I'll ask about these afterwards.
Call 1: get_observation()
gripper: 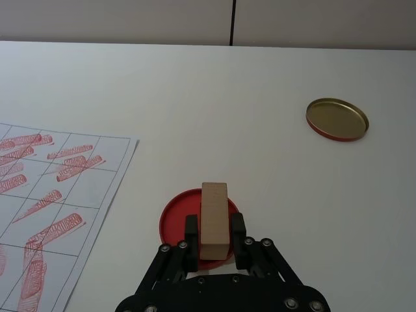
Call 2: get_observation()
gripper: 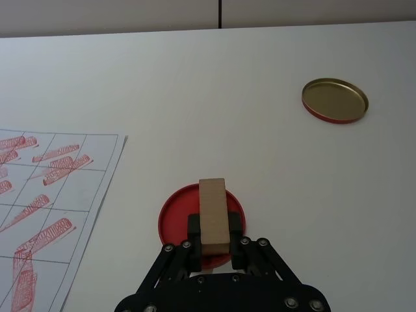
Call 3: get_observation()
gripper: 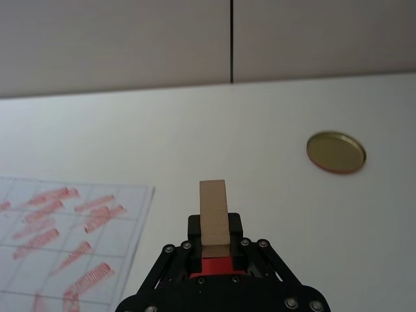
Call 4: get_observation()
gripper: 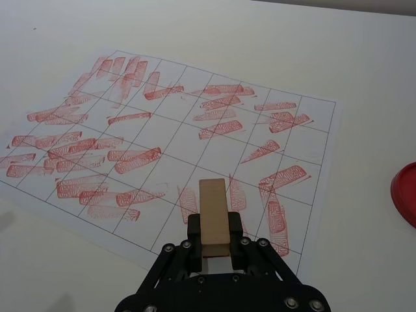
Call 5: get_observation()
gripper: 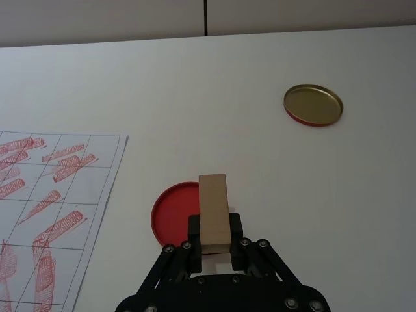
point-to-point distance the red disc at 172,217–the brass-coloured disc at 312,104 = 0.208 metres
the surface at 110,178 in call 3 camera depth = 0.308 metres
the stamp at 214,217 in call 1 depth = 0.164 metres
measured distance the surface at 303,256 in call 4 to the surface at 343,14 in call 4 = 0.323 metres
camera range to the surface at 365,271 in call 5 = 0.200 metres
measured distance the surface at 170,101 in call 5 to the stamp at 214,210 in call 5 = 0.182 metres
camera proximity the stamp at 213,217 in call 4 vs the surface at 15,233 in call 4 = the stamp at 213,217 in call 4
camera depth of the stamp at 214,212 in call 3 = 0.167 metres
